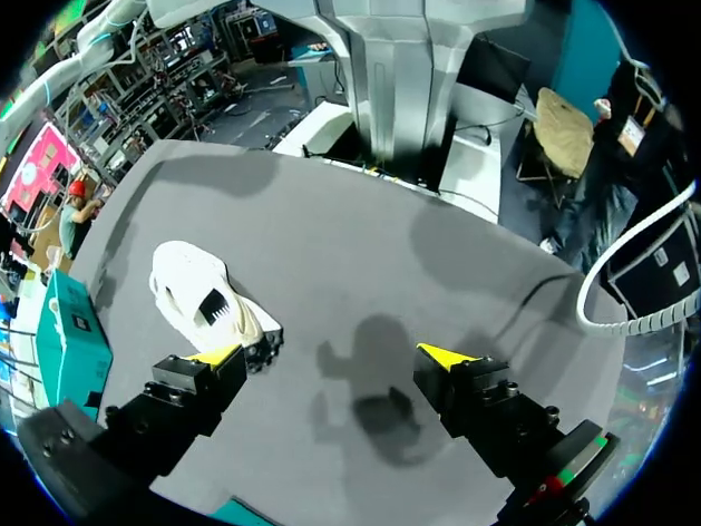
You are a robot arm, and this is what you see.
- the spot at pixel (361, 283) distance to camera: 33.5 cm
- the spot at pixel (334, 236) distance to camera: 37.0 cm
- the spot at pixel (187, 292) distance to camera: 25.1 cm
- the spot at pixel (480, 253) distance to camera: 34.1 cm
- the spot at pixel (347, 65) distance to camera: 51.0 cm
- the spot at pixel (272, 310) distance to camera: 32.6 cm
